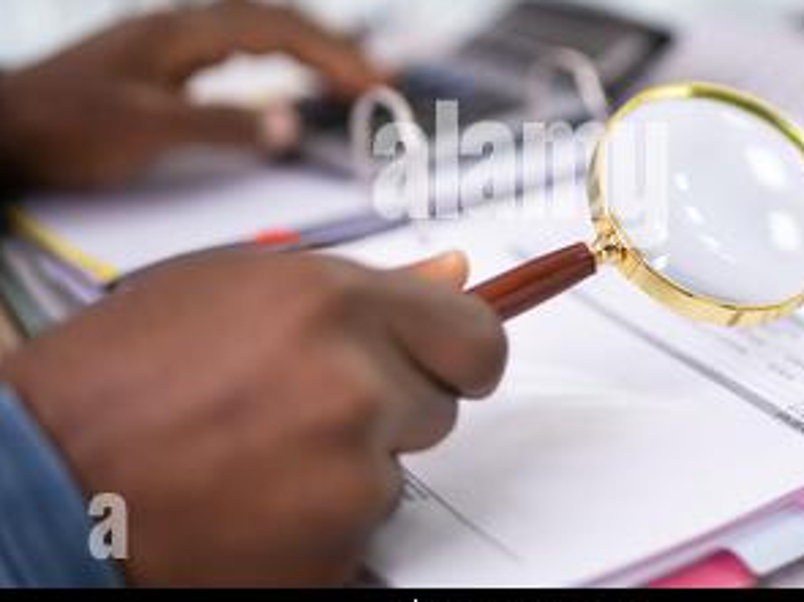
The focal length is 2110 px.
The image puts the gold magnifier rim at a depth of 0.600 m.
The magnifying glass is at a depth of 0.613 m.
Behind the surface at column 25, row 480, at a greater camera distance, sits the black calculator at pixel column 508, row 72, by 0.313 m.
The distance from the camera to the surface at column 693, row 181 is 0.618 m.
Seen from the camera, the surface at column 328, row 279 lies at a depth of 0.546 m.
